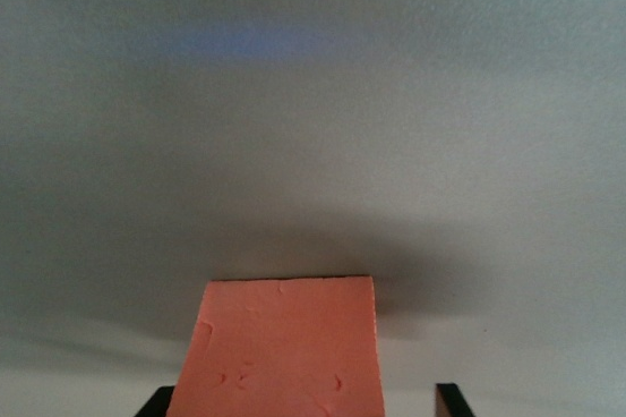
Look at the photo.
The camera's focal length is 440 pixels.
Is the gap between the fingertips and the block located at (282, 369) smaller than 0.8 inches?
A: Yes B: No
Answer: B
